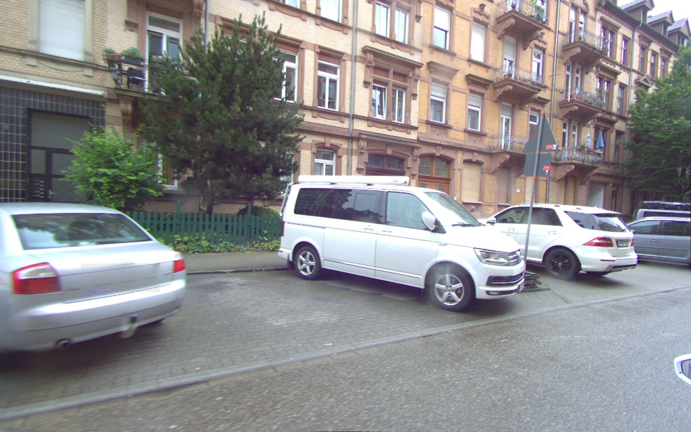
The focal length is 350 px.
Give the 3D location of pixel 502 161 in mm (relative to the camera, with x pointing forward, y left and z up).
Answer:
(20982, -9128, 3251)

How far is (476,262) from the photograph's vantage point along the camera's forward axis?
5316 millimetres

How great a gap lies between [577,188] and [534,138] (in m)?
21.9

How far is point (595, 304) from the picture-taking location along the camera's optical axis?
797 centimetres

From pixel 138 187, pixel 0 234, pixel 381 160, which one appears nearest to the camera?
pixel 0 234

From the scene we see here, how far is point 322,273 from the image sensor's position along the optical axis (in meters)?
7.58

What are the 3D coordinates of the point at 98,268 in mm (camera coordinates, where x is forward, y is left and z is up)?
(3193, 2250, -430)

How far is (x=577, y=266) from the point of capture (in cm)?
836

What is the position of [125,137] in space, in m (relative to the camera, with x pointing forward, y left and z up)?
(9.97, 6.25, 2.19)

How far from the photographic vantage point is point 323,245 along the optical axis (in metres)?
6.92

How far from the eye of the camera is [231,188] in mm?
9880

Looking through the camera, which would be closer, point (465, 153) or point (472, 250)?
point (472, 250)

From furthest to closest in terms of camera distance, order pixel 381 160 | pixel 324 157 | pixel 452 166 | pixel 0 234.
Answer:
pixel 452 166 > pixel 381 160 > pixel 324 157 > pixel 0 234

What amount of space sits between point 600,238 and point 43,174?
15.2 m

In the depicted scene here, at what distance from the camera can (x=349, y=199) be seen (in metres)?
6.61

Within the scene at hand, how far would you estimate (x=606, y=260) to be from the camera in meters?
8.00

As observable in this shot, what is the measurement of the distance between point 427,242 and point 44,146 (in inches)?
458

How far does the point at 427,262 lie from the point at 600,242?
16.6 feet

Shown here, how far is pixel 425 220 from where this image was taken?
5.65 meters

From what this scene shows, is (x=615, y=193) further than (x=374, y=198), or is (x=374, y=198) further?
(x=615, y=193)

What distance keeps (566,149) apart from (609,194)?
31.4 feet

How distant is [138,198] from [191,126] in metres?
2.38

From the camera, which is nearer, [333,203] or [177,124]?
[333,203]
